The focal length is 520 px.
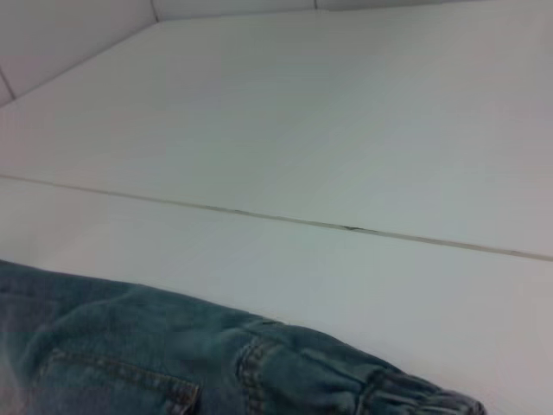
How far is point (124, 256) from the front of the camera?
444mm

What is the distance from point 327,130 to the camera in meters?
0.563

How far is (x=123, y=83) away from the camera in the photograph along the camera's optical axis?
34.72 inches

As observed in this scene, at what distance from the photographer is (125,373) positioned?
11.46 inches

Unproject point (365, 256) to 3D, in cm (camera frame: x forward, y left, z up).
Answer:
(37.5, -6.0, -3.4)

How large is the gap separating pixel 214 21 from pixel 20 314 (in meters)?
0.900

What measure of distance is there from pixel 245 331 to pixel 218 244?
16.7cm

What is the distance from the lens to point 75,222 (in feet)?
1.686

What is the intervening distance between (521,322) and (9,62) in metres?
0.874

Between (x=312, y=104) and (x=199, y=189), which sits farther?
(x=312, y=104)

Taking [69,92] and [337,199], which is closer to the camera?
[337,199]

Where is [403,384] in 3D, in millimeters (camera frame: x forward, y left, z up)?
(223, -51, -74)

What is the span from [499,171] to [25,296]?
1.235 feet

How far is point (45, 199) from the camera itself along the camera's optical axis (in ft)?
1.881

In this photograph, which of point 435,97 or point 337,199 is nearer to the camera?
point 337,199

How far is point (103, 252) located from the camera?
0.457m

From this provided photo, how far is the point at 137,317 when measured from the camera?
31.9 centimetres
